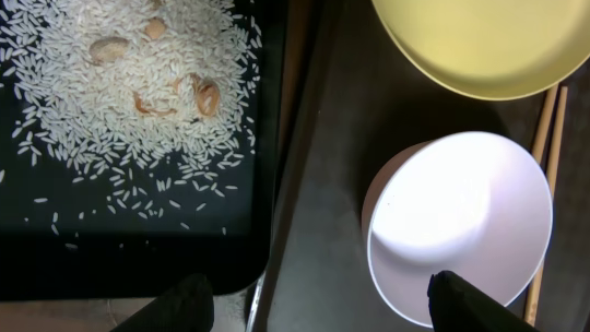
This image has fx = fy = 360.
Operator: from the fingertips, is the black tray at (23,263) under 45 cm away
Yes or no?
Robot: Yes
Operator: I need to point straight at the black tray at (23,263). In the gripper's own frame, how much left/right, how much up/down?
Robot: Left 16.1 cm / down 6.1 cm
